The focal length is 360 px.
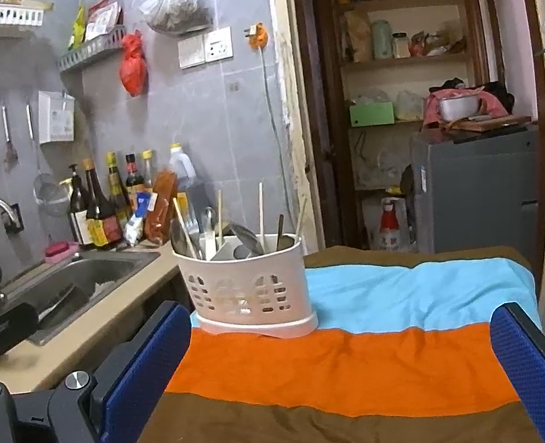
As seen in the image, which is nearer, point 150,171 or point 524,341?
point 524,341

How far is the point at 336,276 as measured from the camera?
0.571 m

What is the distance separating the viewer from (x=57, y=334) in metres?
0.555

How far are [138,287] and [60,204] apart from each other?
0.522 m

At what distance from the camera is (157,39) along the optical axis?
3.115ft

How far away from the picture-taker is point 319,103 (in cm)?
151.0

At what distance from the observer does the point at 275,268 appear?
0.436 m

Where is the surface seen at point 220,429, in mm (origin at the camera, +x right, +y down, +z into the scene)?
(-62, 216, 329)

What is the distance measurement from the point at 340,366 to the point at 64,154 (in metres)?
1.076

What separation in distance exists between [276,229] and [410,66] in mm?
1520

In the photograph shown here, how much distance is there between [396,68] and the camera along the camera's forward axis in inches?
75.75

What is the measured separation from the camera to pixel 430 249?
4.312 ft

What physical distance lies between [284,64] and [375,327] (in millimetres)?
693

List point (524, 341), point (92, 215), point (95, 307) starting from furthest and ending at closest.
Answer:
point (92, 215) → point (95, 307) → point (524, 341)

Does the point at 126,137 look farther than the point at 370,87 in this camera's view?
No

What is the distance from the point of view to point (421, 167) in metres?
1.302

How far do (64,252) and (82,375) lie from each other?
1.086 m

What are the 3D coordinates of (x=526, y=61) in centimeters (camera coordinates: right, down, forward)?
(104.9, -68.0, 112.3)

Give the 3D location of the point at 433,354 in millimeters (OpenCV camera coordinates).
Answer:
(186, 163, 377)

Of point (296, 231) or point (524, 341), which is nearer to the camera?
point (524, 341)

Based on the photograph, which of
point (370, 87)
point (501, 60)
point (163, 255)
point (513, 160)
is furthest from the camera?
point (370, 87)

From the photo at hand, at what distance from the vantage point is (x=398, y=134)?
6.509 ft

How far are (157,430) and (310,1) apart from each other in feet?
5.335
